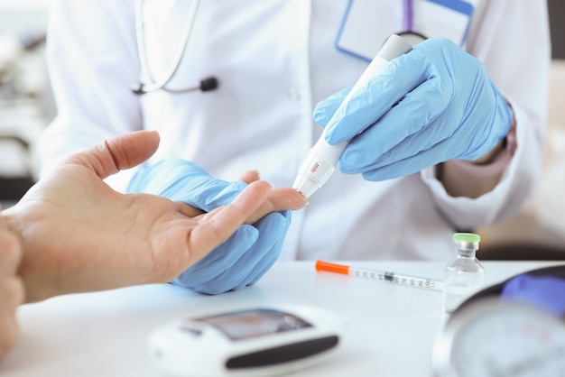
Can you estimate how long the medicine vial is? I make the medicine vial about 4.8 cm.
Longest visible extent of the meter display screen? Around 5.4 cm, longest side.
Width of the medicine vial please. The medicine vial: about 2.3 cm.
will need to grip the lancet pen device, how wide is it About 1.6 cm.
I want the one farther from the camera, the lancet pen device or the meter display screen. Probably the lancet pen device.
